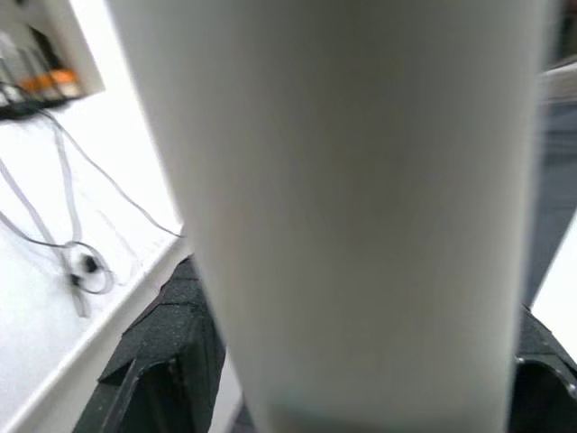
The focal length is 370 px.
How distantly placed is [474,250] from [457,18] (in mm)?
31

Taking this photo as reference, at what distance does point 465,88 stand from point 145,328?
64mm

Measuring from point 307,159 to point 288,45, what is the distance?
0.043 ft

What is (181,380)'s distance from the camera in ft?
0.20

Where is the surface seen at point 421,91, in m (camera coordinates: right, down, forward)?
(0.016, -0.014, 0.043)

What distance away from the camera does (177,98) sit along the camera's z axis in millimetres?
48

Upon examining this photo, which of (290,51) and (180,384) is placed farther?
(180,384)

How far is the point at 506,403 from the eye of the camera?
0.07 metres

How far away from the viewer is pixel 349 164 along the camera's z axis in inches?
1.77

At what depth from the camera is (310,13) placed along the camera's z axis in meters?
0.04

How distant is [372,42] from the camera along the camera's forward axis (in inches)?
1.60

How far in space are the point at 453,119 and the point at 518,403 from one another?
0.176ft

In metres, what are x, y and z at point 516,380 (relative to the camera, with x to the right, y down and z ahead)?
(0.040, 0.030, 0.063)

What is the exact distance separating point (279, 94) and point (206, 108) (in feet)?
0.03

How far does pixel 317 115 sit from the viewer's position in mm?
43

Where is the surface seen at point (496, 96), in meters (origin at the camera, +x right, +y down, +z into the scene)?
(0.026, -0.014, 0.046)

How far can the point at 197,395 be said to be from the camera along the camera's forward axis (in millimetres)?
67

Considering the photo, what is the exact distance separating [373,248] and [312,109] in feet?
0.07

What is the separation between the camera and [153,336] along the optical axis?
0.210ft
